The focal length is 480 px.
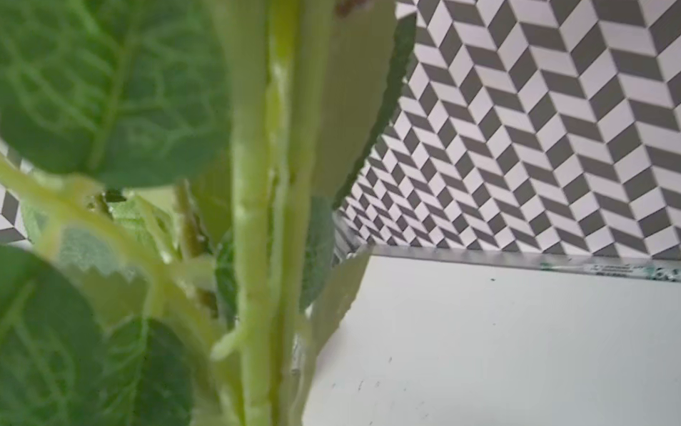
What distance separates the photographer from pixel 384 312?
593 mm

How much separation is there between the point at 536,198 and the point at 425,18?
180 mm

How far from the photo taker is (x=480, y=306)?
53.2 cm

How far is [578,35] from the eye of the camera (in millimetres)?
373

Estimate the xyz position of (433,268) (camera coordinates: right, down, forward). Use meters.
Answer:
(0.103, 0.063, 0.608)

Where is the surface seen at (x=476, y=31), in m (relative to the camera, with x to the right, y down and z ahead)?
(0.095, -0.125, 0.404)

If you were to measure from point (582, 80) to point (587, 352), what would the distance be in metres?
0.200

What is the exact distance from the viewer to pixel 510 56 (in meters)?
0.406

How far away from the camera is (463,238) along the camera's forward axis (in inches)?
22.30

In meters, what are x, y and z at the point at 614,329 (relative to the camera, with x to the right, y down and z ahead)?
(0.212, 0.089, 0.446)

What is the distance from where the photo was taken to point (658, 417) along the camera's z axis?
0.381 metres

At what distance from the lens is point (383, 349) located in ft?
1.803

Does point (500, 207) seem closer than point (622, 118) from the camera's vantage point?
No

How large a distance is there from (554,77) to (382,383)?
0.298m

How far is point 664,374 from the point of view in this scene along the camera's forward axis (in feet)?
1.322

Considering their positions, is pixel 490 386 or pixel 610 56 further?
pixel 490 386

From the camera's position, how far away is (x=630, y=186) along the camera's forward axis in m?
0.431

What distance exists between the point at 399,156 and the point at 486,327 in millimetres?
179

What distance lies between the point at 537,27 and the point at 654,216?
0.555 ft

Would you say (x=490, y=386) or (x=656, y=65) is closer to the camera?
(x=656, y=65)

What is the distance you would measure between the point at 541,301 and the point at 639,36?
0.228 metres
